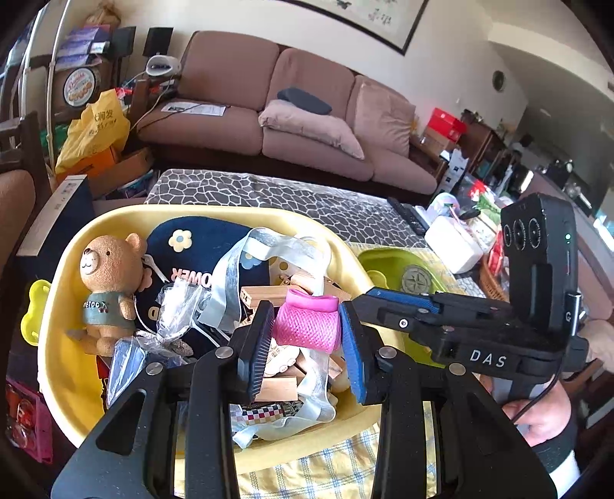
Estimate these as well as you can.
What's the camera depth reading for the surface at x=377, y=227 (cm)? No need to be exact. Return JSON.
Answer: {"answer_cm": 62}
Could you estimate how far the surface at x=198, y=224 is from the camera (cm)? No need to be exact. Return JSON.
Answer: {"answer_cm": 19}
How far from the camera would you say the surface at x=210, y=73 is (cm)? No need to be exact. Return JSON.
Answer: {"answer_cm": 110}
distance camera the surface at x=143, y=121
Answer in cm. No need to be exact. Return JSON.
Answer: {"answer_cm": 75}
